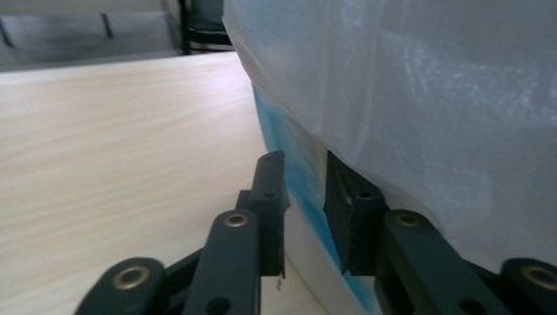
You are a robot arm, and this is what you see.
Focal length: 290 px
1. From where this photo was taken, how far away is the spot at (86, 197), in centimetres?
I'd estimate 20 cm.
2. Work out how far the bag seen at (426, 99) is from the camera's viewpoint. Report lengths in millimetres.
Roughly 72 mm.
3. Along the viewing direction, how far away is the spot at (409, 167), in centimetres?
8 cm or so.
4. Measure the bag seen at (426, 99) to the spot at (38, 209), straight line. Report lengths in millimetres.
It comes to 236 mm.
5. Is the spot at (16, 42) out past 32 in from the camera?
Yep
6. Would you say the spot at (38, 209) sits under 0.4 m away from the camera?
Yep
